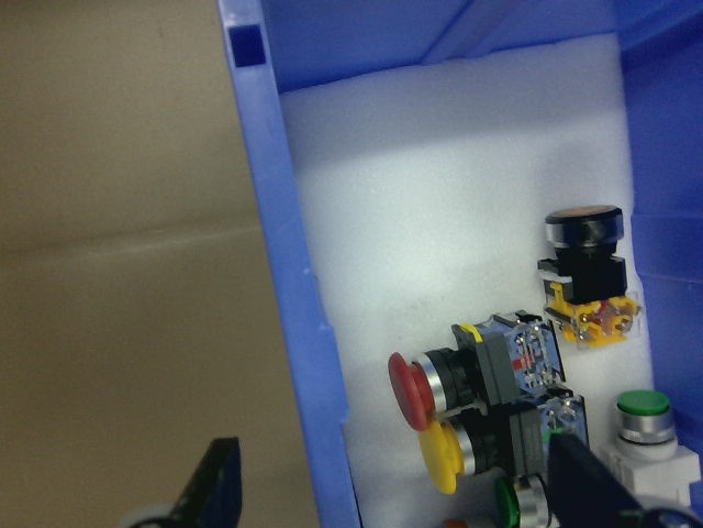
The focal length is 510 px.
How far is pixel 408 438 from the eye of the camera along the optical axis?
0.277 meters

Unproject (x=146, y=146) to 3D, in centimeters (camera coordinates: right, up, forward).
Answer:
(-10.7, 5.9, 25.9)

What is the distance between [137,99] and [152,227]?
0.066 metres

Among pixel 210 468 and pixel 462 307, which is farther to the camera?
pixel 462 307

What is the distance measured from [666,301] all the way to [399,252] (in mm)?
139

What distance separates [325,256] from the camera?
0.867 ft

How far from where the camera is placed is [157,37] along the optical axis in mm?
255

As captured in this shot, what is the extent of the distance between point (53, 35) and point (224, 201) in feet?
0.378

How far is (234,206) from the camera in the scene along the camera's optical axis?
26.6 centimetres

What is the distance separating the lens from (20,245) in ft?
0.846

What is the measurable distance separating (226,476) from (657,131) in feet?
0.803

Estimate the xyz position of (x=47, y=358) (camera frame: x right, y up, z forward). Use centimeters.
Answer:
(-16.1, -4.9, 26.4)

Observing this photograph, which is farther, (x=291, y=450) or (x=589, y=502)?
(x=291, y=450)

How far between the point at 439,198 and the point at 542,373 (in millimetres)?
101

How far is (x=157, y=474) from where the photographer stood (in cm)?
27.5

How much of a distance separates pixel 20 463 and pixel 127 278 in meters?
0.115

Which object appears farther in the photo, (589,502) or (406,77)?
(406,77)

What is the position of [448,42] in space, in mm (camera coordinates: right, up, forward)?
(41, 98, 225)

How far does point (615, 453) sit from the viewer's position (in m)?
0.268

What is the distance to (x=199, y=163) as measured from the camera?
0.861ft

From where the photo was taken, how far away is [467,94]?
0.260 metres
